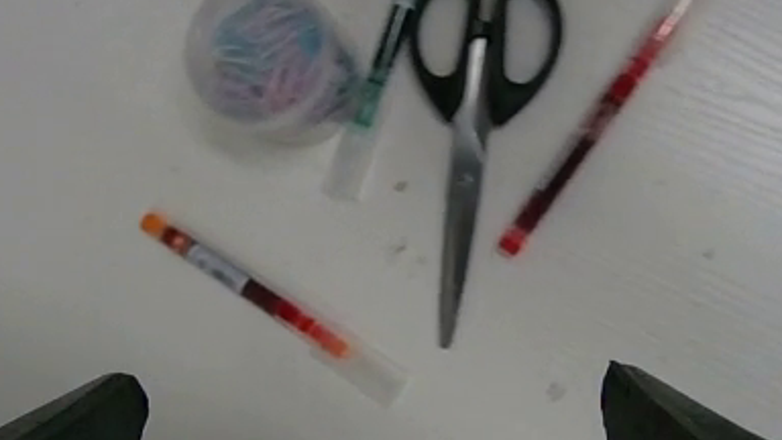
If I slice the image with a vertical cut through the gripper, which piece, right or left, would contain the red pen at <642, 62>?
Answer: right
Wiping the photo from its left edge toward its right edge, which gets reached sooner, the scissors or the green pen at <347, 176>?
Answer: the green pen
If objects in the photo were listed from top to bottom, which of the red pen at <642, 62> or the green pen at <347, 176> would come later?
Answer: the green pen
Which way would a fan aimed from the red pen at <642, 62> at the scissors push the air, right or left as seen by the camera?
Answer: left
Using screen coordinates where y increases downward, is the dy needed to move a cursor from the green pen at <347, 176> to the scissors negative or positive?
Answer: negative
